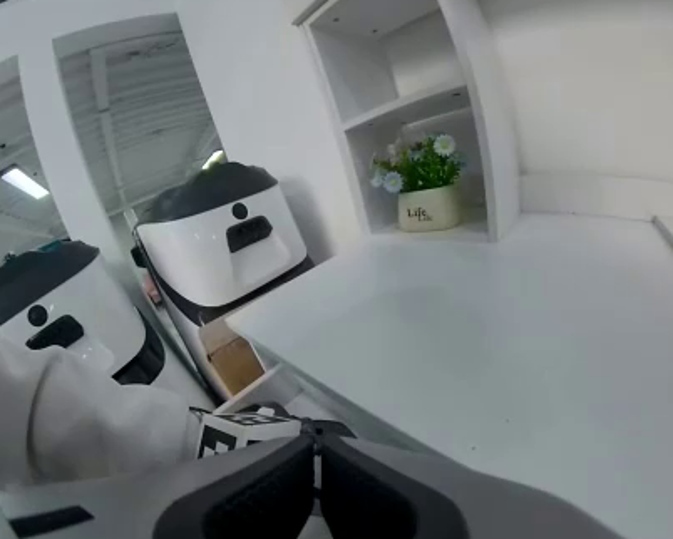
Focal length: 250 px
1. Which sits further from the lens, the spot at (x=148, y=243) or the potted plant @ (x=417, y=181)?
The spot at (x=148, y=243)
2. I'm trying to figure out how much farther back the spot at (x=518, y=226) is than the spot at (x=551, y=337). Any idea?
246 mm
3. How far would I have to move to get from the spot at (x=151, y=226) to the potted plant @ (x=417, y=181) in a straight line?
776 mm
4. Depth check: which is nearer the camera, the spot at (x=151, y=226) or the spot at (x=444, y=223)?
The spot at (x=444, y=223)
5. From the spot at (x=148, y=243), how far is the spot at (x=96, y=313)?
302 mm
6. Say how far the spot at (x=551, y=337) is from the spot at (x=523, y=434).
103 mm
